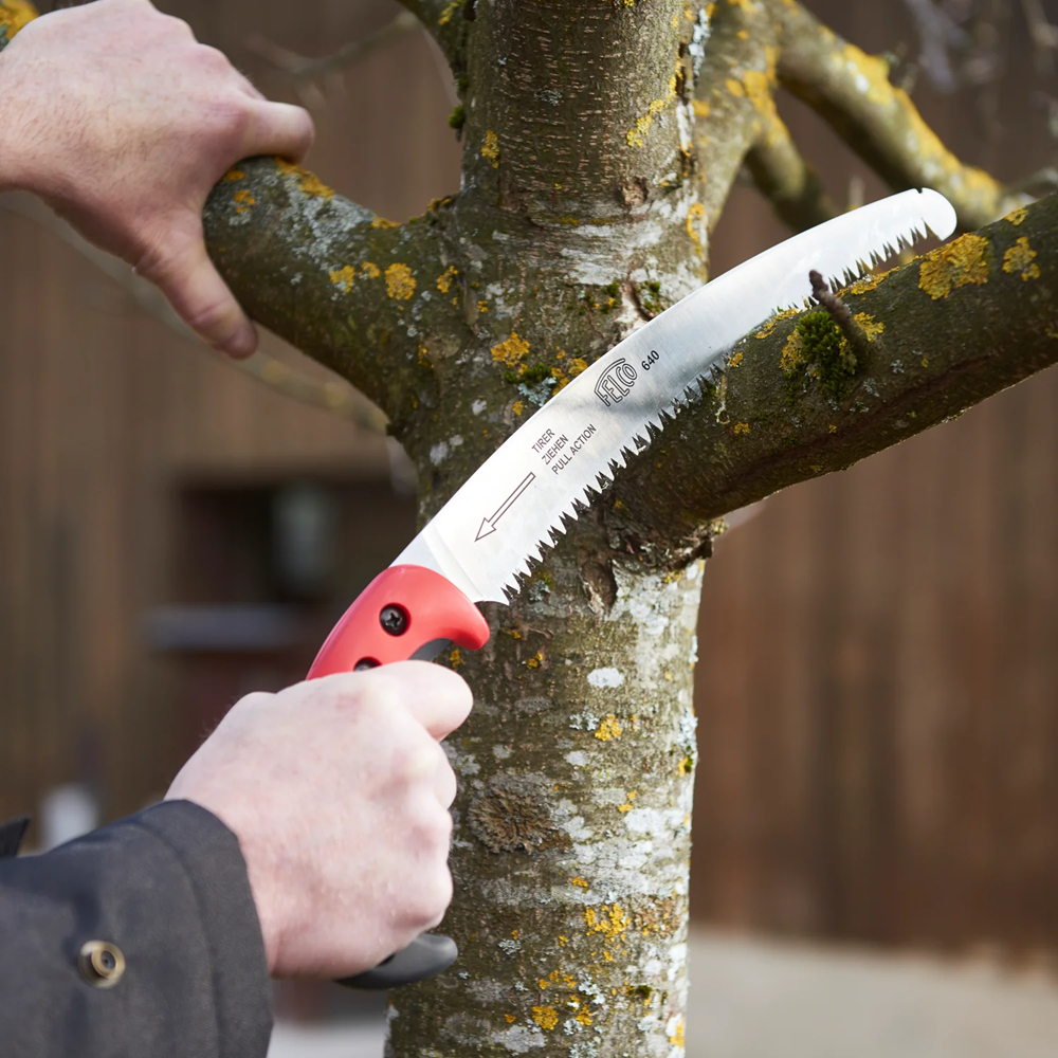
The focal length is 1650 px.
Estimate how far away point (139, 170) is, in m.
0.697
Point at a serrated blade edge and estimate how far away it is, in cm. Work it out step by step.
Location: (640, 398)
Edges: (395, 563), (932, 190)
Size in pixels = sqrt((932 - 395)^2 + (563 - 190)^2) = 654 px
Real size ≈ 25.0 cm
Distance = focal length * real size / size in pixels = 1650 * 25.0 / 654 = 63.1 cm
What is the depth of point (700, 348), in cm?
63.2
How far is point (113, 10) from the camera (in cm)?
70.4
